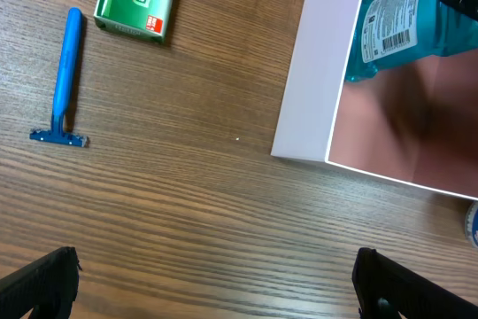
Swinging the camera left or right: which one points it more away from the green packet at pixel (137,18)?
right

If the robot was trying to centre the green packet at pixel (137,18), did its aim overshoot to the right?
yes

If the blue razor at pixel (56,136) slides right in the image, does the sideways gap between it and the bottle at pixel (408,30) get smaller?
yes

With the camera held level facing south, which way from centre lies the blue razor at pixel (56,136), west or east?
east

